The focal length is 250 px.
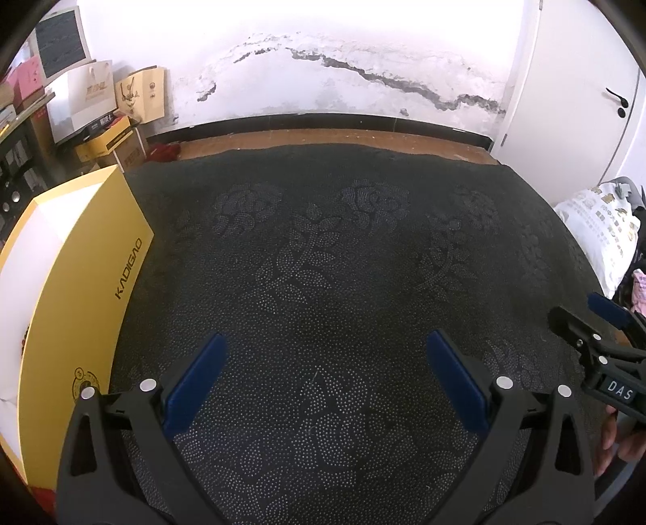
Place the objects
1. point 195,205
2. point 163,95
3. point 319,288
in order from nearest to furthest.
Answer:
point 319,288, point 195,205, point 163,95

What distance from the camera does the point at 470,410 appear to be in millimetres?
62

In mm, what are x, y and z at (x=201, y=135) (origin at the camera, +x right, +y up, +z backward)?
(-789, 807, -1301)

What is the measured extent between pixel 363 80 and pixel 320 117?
1.155 ft

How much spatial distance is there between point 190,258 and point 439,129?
1.723 m

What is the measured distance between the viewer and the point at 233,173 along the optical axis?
0.328m

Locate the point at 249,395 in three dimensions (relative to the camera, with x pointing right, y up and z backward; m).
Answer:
(-0.057, -0.102, -0.161)

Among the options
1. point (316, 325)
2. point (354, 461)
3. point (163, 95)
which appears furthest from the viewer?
point (163, 95)

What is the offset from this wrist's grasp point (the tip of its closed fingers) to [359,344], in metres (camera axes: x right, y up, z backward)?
(0.029, -0.033, -0.061)

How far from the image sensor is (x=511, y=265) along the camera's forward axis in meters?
0.250

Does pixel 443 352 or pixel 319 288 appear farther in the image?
pixel 319 288

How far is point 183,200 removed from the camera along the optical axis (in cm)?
29.1

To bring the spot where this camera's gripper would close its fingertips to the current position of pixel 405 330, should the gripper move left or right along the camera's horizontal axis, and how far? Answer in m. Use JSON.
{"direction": "right", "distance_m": 0.070}

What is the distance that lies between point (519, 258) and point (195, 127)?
1.688 m

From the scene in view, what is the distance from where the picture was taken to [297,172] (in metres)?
0.330

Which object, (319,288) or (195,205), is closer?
(319,288)

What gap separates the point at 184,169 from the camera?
13.34 inches

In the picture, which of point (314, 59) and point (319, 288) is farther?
point (314, 59)

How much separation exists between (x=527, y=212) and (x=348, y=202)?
33.3 cm

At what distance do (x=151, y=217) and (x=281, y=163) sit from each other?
0.203m

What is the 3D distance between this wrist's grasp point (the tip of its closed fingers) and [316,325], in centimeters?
7.3

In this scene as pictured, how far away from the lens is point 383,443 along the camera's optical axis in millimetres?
143

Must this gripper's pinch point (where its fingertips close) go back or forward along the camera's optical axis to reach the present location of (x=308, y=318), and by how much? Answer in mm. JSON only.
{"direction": "forward", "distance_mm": 73}

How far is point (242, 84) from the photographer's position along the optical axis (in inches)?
43.10

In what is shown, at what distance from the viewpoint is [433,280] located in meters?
0.231

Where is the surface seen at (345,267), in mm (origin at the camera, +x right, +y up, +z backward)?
(21, -6, -237)

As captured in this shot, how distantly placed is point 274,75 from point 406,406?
151.3 centimetres
